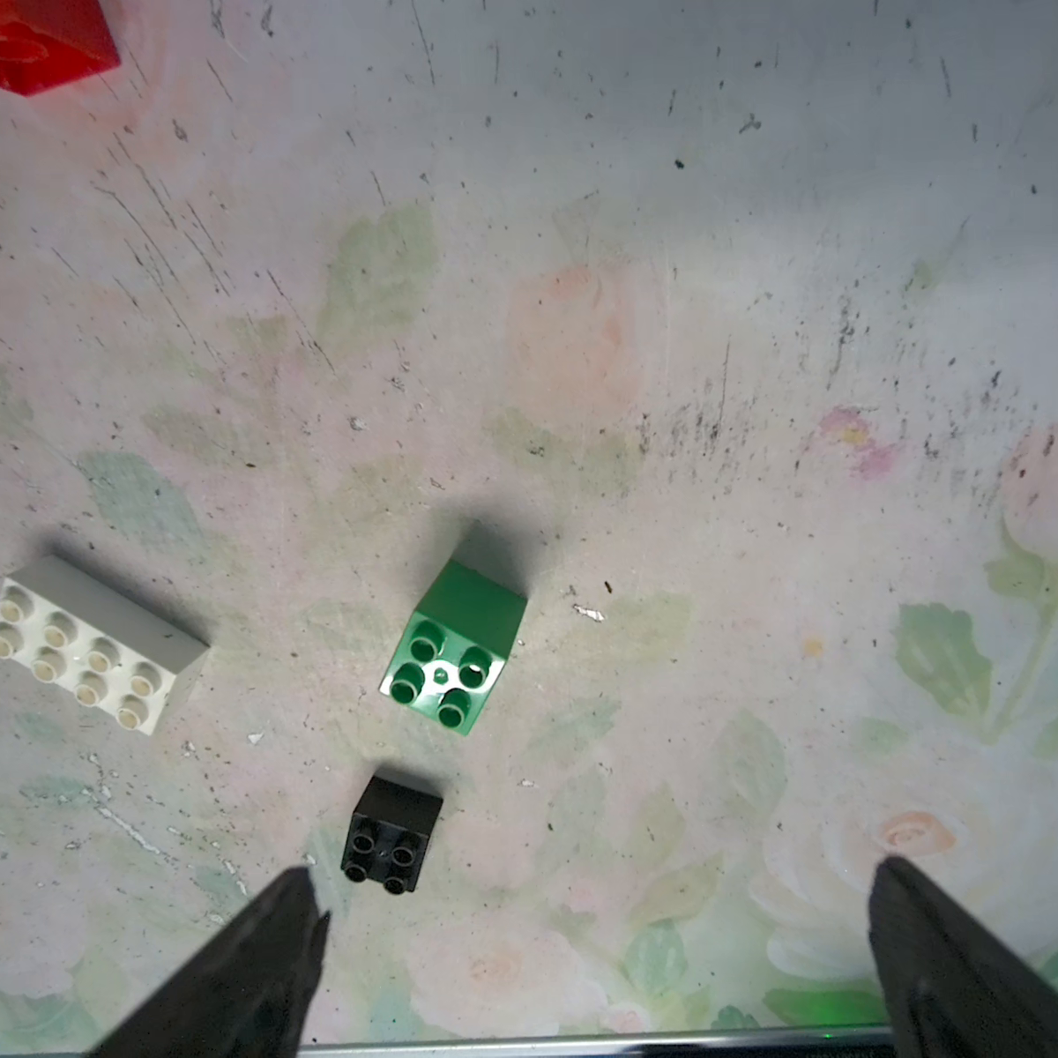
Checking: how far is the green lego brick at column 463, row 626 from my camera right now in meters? About 0.184 m
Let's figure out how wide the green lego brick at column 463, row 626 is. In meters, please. About 0.031 m
